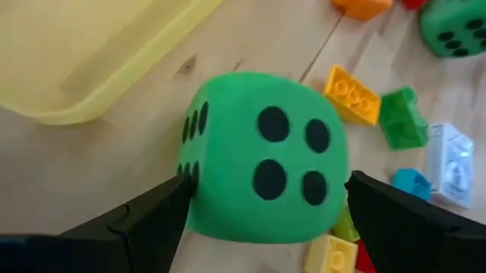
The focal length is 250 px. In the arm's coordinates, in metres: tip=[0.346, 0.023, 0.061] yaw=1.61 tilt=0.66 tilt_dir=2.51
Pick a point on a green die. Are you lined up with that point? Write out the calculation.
Green die: at (261, 158)
Where the gripper would land if lowered vertically: (267, 181)
Error right in the picture ≈ -0.006 m
Error up in the picture ≈ 0.009 m
Picture right, in the arm's axes = (cos(yaw), sin(yaw)) = (cos(1.61), sin(1.61)) = (-0.039, 0.999)
Picture up, in the arm's axes = (-sin(yaw), cos(yaw)) = (-0.999, -0.039)
Move = error right · picture right + error up · picture up = -0.006 · (-0.039, 0.999) + 0.009 · (-0.999, -0.039) = (-0.009, -0.006) m
New position = tip + move = (0.346, 0.023) + (-0.009, -0.006) = (0.337, 0.017) m
Distance to move = √((-0.009)² + (-0.006)²) = 0.011 m
Lined up (within 0.02 m)? 0.011 < 0.02, so yes
